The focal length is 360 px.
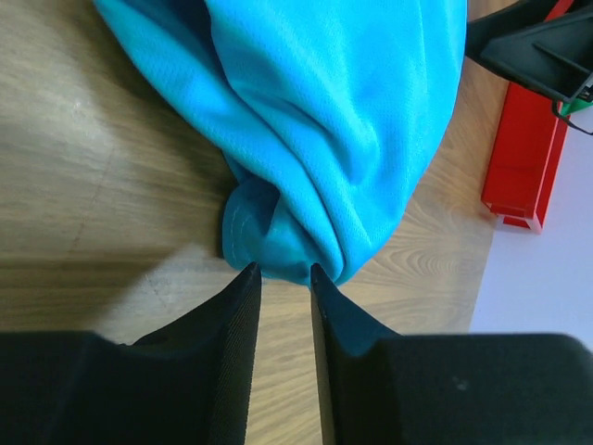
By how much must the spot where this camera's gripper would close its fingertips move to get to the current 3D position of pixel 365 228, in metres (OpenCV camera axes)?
(0.034, -0.018, 0.004)

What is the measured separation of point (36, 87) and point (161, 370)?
0.320 feet

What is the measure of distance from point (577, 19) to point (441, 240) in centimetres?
25.9

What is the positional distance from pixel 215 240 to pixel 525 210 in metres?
0.533

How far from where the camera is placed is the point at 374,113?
6.16 inches

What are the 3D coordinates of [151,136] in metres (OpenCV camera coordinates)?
(-0.053, -0.033, 0.131)

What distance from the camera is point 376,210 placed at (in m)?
0.161

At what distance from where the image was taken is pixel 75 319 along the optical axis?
0.123m

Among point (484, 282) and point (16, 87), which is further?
point (484, 282)

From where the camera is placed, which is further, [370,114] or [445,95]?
[445,95]

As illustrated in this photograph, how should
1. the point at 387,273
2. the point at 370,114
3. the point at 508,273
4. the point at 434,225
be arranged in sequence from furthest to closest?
the point at 508,273 → the point at 434,225 → the point at 387,273 → the point at 370,114

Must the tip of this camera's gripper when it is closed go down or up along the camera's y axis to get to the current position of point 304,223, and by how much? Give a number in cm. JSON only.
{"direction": "up", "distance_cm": 2.0}

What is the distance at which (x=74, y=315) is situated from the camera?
12.2cm

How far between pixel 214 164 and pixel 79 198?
55 mm

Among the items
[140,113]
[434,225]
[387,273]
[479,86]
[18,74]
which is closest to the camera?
[18,74]

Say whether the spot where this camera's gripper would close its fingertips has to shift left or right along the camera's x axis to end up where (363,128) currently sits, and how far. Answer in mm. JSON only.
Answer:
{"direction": "right", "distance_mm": 33}

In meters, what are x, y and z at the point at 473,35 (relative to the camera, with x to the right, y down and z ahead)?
(0.156, -0.171, 0.322)

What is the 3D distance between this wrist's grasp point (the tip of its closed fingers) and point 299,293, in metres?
0.082

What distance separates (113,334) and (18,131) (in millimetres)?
76

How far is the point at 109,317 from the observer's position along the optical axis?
5.21 inches

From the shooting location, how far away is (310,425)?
279mm

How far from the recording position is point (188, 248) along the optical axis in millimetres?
154

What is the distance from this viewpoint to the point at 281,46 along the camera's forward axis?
0.349ft

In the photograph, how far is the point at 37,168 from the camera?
10.5 centimetres

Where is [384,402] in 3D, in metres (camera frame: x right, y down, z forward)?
(0.009, 0.018, 0.037)

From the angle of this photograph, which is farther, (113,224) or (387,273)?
(387,273)

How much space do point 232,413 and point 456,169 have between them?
42.7 centimetres
